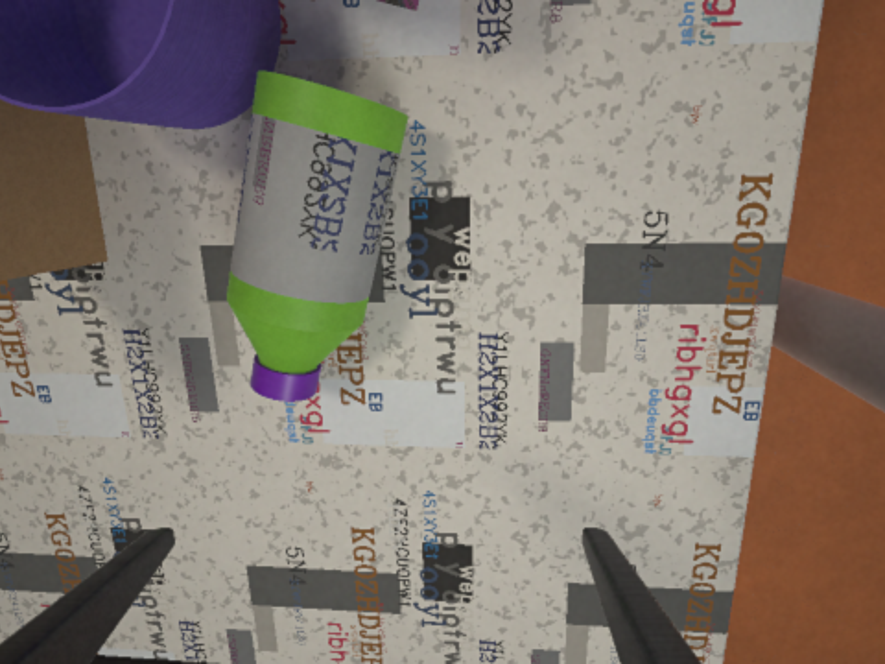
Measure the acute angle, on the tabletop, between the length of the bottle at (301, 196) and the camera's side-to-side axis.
About 76 degrees
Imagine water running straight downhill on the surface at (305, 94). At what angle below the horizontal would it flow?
About 2 degrees
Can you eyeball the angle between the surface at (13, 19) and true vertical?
About 2 degrees
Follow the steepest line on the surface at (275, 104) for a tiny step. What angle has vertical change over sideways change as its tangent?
About 24 degrees
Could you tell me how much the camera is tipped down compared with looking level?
About 73 degrees
